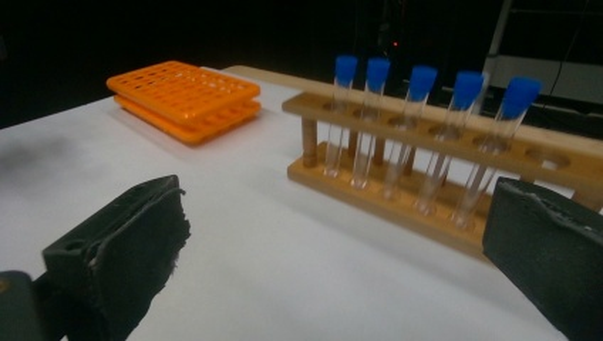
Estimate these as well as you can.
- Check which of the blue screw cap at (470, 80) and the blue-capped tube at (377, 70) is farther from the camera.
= blue-capped tube
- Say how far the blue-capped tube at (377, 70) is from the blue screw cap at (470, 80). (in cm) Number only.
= 6.2
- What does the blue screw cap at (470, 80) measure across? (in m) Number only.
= 0.015
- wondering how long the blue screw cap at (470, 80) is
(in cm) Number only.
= 2.2
